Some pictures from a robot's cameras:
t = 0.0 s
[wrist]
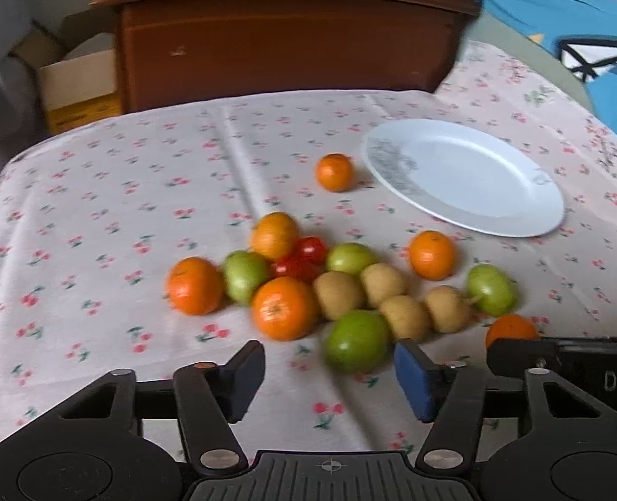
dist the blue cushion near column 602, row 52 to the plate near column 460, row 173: 22.0 centimetres.
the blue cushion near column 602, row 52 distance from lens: 26.6 centimetres.
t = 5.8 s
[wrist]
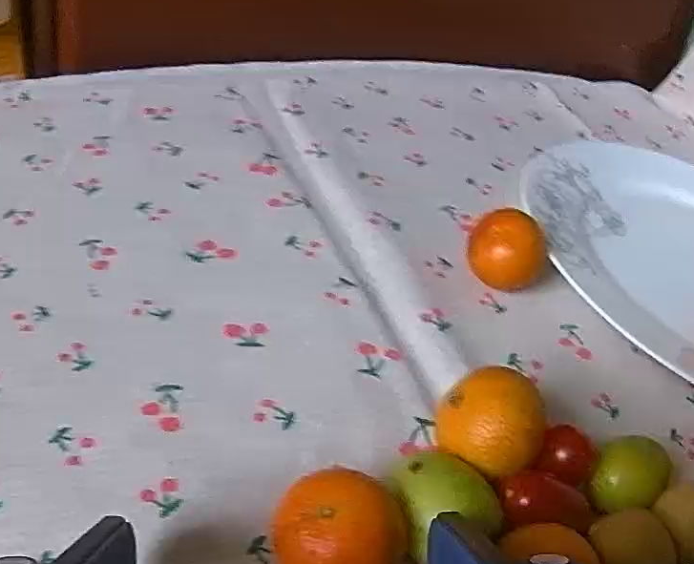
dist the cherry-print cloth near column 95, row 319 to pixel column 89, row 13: 19.7 centimetres.
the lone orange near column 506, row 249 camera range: 26.1 centimetres.
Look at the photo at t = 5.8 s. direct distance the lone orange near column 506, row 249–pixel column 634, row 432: 8.1 centimetres.
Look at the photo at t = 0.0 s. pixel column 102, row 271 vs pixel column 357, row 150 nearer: Pixel column 102, row 271.
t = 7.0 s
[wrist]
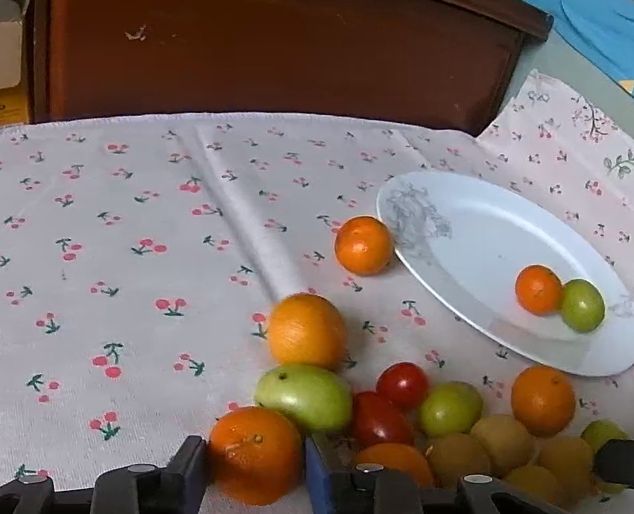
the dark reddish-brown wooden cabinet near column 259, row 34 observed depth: 35.5 centimetres.
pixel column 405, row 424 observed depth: 17.1 centimetres.
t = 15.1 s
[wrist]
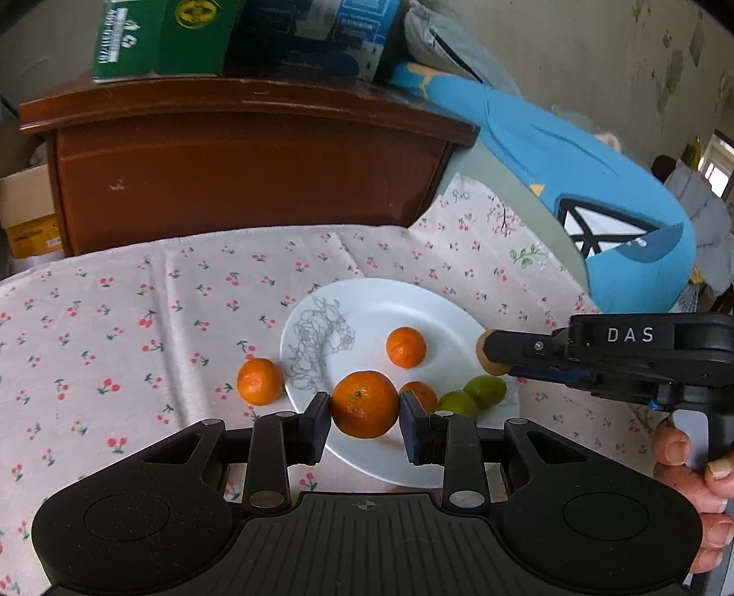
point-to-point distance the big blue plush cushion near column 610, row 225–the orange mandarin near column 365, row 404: 28.7 centimetres.
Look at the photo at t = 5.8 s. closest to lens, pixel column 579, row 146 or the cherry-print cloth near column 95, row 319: The cherry-print cloth near column 95, row 319.
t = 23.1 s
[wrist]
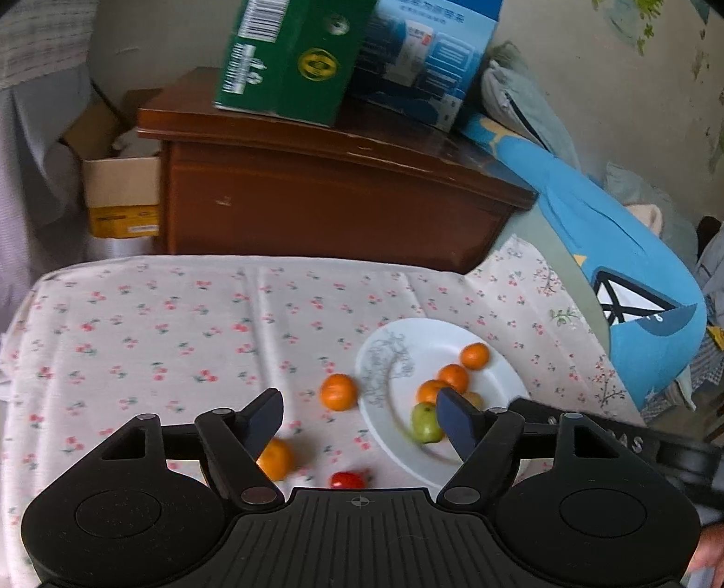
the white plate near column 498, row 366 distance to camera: 36.9 centimetres.
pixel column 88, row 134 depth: 36.9 centimetres.
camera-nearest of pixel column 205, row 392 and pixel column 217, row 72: Pixel column 205, row 392.
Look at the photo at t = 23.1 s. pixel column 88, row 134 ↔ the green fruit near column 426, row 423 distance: 60.3 centimetres.
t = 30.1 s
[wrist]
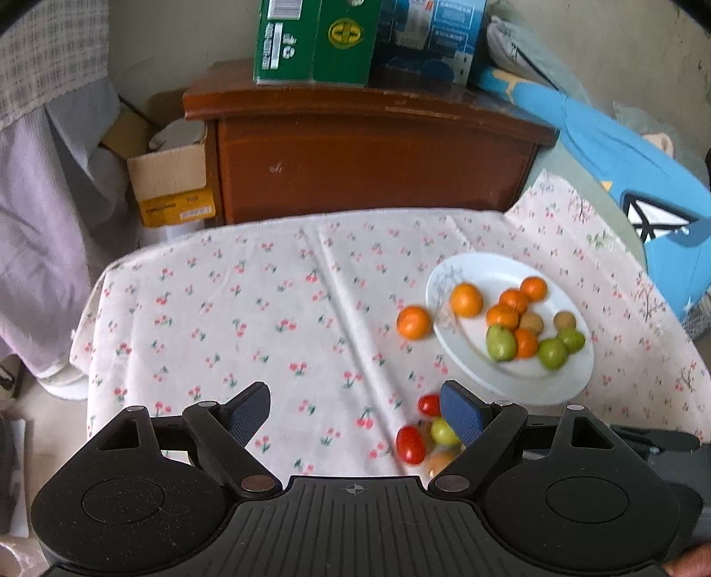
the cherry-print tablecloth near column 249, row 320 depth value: 28.2 centimetres.
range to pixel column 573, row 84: 37.9 centimetres.
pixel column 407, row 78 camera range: 40.1 centimetres.
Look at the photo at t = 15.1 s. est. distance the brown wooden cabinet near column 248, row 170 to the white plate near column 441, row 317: 23.4 centimetres.
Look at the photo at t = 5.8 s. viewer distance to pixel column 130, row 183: 28.3 centimetres.
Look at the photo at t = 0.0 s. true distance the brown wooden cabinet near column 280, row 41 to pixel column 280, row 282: 32.7 centimetres.
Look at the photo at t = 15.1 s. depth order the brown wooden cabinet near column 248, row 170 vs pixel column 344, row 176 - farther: Pixel column 344, row 176.
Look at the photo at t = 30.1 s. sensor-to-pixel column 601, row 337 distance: 32.9 centimetres.
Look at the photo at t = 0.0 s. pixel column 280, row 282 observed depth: 19.1 centimetres.
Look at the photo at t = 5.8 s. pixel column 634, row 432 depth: 22.5 centimetres.
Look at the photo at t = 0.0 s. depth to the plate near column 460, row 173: 33.7 centimetres.
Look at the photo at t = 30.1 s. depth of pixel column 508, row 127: 34.9 centimetres.
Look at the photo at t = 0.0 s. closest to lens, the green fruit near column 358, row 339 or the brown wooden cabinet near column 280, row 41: The green fruit.
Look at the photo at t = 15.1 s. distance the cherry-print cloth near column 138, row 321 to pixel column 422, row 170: 35.2 centimetres.
